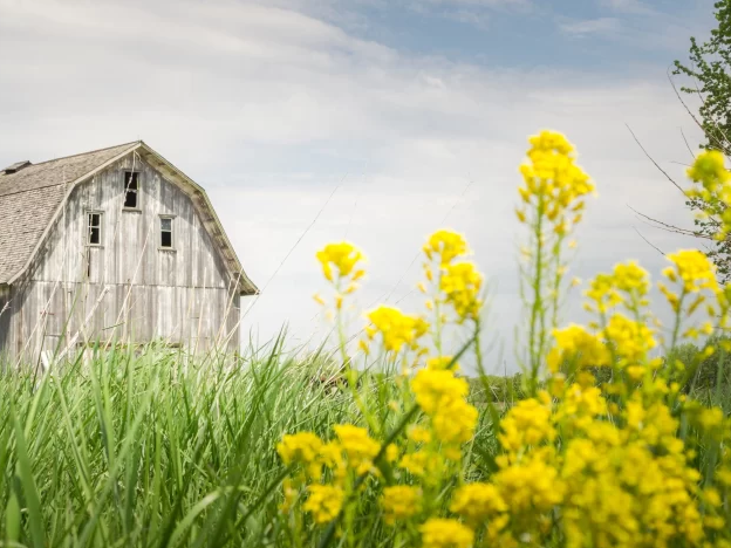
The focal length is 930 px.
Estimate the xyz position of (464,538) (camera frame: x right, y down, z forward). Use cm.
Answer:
(17, 47, 169)

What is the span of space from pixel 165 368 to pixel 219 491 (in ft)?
9.24

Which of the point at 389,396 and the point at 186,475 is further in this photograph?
the point at 389,396

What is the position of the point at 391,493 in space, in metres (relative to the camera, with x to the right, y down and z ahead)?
(0.05, 0.43, 1.86)

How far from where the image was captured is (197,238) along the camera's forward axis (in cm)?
1975

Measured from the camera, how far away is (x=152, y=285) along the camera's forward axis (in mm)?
19062

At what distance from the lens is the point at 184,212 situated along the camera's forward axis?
19576 mm

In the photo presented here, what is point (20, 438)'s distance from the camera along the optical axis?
6.51 feet

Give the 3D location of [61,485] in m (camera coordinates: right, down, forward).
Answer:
(-1.10, 0.77, 3.29)

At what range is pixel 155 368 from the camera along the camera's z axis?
4671 millimetres

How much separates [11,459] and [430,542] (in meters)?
2.03

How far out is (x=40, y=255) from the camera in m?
17.7

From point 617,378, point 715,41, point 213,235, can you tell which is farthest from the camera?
point 213,235

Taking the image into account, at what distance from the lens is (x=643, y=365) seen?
1.94 meters

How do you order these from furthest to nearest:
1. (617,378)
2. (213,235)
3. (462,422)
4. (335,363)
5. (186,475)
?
1. (213,235)
2. (335,363)
3. (186,475)
4. (617,378)
5. (462,422)

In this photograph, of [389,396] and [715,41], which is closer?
[389,396]

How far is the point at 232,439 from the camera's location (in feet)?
11.7

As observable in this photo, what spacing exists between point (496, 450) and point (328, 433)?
2.34ft

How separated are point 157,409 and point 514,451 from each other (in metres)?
2.00

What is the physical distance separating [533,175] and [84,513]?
5.51 feet

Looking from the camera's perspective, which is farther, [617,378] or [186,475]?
[186,475]

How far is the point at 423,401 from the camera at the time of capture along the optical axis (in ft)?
5.85

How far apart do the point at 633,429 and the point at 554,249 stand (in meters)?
0.41
